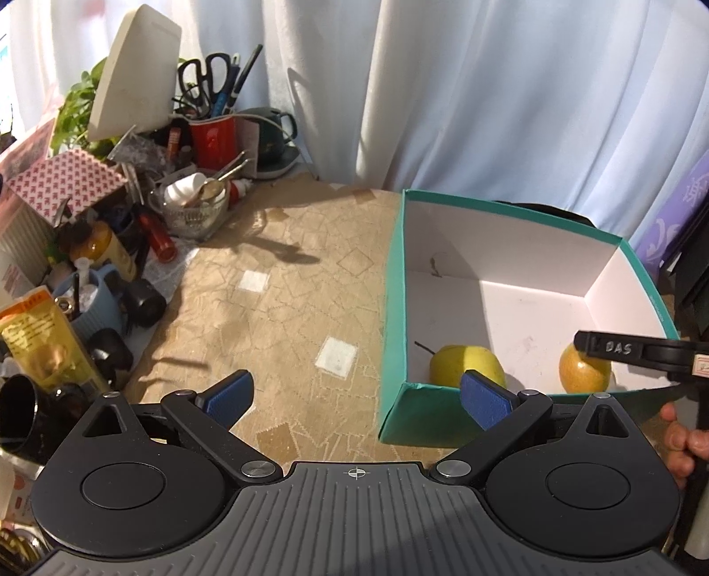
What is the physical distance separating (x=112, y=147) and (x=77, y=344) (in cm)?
34.2

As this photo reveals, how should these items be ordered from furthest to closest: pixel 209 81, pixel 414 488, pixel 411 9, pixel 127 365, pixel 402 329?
pixel 209 81 → pixel 411 9 → pixel 127 365 → pixel 402 329 → pixel 414 488

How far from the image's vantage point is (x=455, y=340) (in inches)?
12.72

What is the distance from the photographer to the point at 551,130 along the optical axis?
0.456 m

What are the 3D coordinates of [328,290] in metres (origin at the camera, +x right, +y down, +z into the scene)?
(-0.028, -0.002, 0.360)

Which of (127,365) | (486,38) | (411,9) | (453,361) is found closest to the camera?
(453,361)

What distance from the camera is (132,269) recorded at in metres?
0.353

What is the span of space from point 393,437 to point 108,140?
55.8cm

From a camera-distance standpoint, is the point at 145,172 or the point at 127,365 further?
the point at 145,172

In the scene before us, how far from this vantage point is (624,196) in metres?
0.482

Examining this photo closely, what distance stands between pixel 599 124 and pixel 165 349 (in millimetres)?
731

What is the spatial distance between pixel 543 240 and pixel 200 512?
38.4 cm

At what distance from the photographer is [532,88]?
40.8cm

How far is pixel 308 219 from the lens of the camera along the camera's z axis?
0.444 m

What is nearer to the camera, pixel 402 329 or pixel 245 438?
pixel 402 329

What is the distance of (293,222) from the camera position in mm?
437

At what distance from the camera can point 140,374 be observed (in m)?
0.282

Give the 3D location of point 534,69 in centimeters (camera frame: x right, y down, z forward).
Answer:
(28.5, -35.4, 38.0)

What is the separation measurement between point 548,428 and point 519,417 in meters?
0.015

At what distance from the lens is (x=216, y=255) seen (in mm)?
388

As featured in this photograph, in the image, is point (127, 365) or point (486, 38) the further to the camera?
point (486, 38)

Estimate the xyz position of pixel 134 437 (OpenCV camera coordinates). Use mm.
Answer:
(-54, 35, 62)

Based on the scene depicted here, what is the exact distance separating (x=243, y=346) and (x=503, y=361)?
10.18 inches
